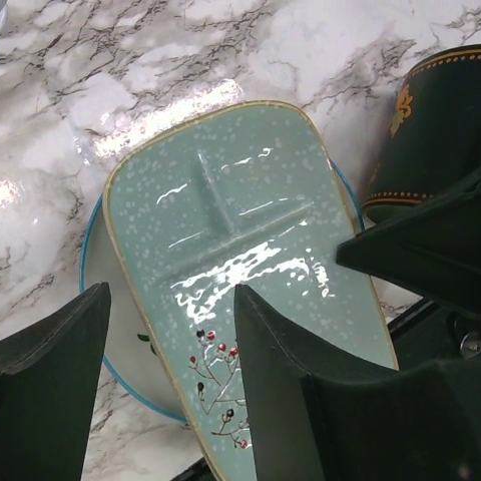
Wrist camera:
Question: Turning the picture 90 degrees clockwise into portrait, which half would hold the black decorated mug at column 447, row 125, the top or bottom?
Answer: bottom

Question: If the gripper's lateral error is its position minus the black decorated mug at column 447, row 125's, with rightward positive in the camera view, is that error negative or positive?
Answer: negative

